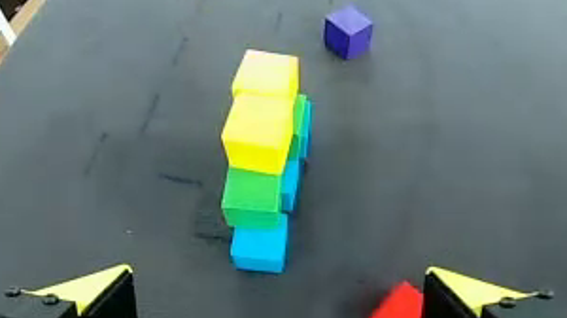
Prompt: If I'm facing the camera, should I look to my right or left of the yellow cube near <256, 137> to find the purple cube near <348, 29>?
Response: left

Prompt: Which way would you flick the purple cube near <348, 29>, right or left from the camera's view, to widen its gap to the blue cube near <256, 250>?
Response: right

